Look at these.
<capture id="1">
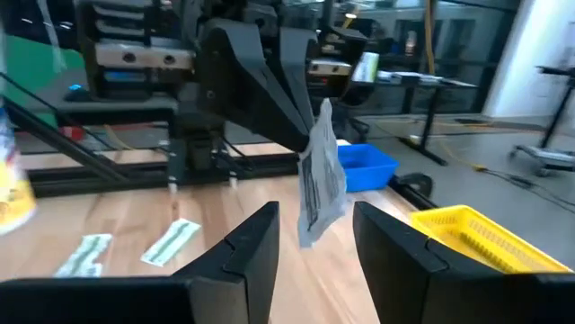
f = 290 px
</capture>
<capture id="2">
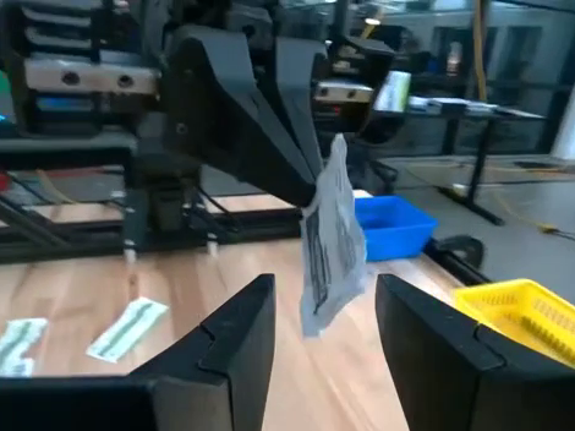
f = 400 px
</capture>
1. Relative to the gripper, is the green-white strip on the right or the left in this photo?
left
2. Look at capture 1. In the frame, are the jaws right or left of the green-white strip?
right
